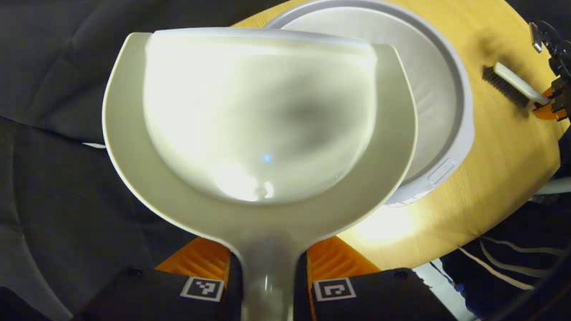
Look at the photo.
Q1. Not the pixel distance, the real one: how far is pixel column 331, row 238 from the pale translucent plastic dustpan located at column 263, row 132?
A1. Just about 85 millimetres.

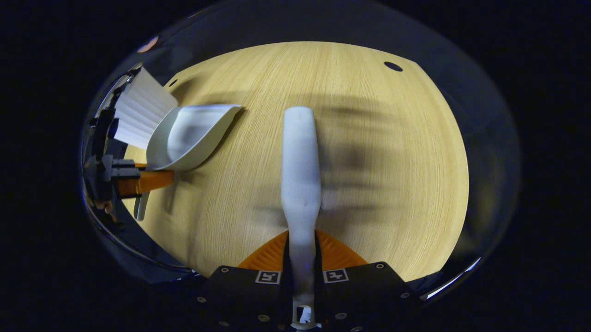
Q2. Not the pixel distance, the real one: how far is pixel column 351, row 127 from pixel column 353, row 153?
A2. Just about 36 millimetres.

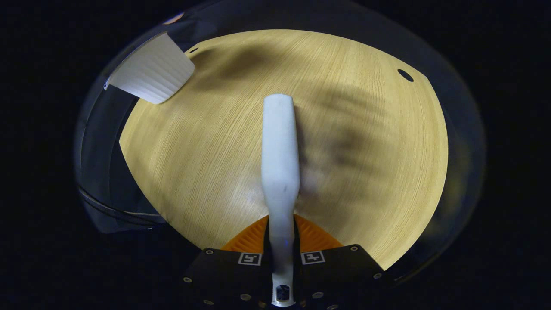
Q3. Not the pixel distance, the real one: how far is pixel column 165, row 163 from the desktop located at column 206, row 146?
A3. Just about 104 millimetres.

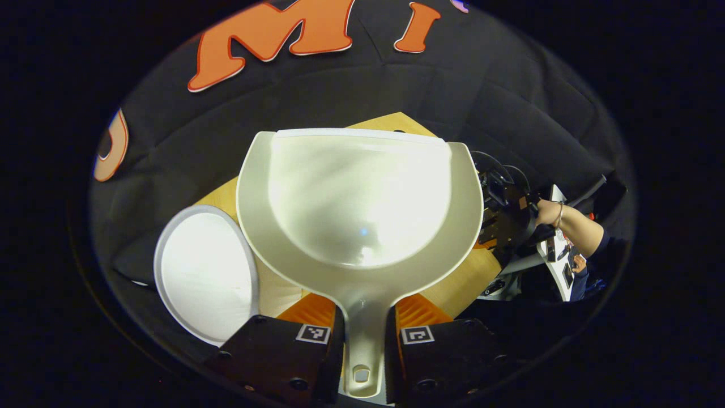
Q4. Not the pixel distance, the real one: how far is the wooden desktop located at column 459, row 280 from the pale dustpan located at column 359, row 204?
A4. Just about 360 millimetres.

